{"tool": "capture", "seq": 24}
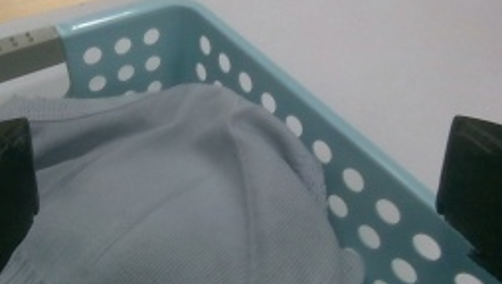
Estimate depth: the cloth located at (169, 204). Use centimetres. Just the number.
14.2

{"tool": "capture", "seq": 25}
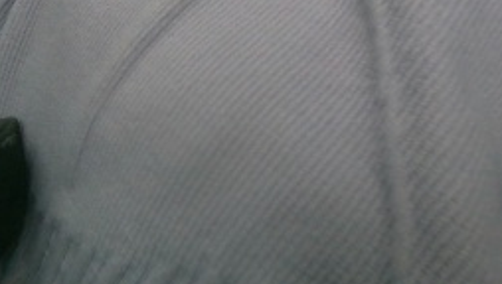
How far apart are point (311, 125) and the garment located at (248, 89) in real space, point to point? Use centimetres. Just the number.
1.0

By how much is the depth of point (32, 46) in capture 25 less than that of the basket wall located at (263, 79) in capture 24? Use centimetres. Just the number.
9.6

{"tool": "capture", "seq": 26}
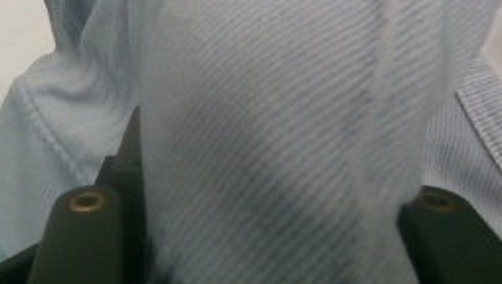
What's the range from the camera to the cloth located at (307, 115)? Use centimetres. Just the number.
6.6

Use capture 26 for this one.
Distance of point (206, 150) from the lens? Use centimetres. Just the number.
6.9

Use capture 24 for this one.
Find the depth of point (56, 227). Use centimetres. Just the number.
13.8

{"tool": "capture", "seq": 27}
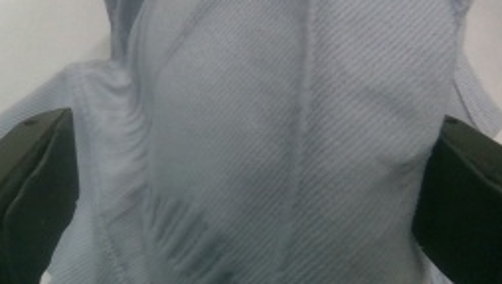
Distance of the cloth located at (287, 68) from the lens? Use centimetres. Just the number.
7.3

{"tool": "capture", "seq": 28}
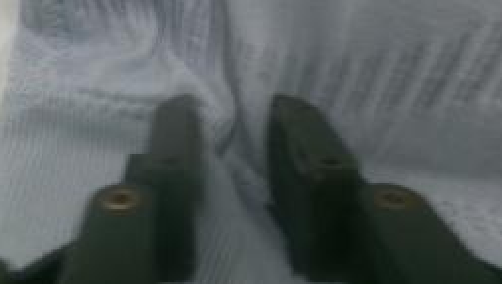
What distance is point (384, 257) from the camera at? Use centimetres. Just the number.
6.7

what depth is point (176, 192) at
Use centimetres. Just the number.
8.2

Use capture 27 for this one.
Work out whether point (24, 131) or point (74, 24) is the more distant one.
point (74, 24)

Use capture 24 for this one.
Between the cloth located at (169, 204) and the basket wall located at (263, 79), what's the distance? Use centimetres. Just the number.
6.4

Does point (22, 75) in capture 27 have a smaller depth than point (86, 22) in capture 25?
No

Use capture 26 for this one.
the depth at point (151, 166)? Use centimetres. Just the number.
7.8

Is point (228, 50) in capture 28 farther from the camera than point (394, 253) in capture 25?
Yes

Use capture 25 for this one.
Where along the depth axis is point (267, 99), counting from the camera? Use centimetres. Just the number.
6.3

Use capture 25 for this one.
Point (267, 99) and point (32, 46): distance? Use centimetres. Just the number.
4.8

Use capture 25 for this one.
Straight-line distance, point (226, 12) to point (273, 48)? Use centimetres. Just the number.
1.0

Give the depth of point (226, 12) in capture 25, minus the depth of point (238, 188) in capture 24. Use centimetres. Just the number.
-8.1

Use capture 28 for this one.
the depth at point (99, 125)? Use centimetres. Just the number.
11.7

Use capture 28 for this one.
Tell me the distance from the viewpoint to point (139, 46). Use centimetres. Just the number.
12.8

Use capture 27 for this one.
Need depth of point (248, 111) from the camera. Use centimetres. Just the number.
7.5

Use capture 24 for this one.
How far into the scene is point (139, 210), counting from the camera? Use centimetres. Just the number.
13.9

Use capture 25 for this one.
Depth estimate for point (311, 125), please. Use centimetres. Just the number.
6.2

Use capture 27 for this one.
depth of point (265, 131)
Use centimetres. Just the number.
7.4

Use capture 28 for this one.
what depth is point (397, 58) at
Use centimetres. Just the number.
11.2

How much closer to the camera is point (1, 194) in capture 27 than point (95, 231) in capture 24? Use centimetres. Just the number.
7.0

